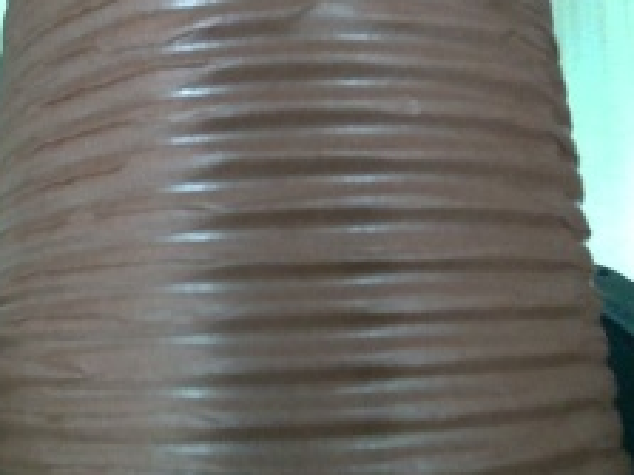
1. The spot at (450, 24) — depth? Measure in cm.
6.4 cm
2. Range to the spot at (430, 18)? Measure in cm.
6.3 cm
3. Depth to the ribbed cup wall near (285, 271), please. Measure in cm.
5.4 cm
